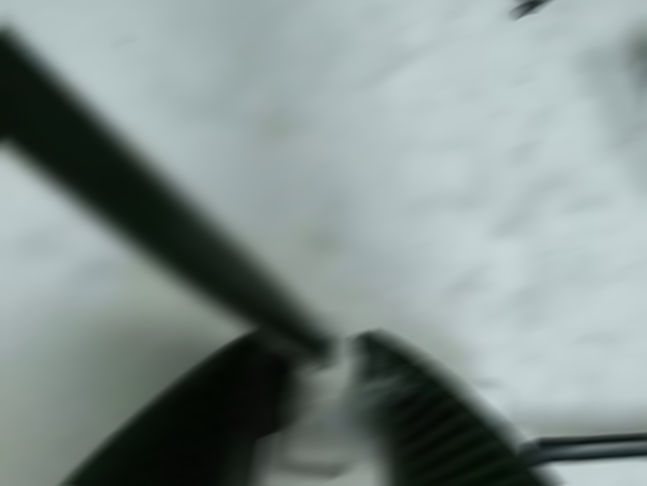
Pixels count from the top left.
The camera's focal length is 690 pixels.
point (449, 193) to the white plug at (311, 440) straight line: 0.074 metres
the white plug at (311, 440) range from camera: 0.129 metres
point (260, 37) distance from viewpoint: 0.182 metres
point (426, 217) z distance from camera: 0.171 metres
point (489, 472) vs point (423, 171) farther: Point (423, 171)
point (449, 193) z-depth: 0.173 metres
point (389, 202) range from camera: 0.171 metres
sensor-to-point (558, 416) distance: 0.157 metres
